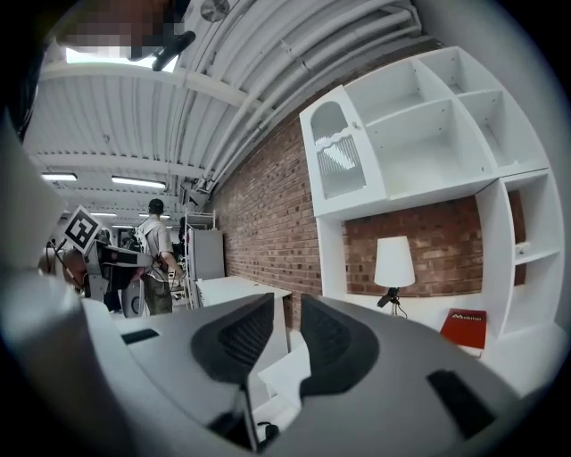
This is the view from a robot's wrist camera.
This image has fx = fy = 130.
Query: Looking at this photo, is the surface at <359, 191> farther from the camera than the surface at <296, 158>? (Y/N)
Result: N
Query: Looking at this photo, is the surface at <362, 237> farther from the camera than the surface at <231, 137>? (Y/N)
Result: N
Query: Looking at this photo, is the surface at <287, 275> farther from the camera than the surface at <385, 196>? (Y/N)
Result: Y
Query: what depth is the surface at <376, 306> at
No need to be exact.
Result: 22 inches
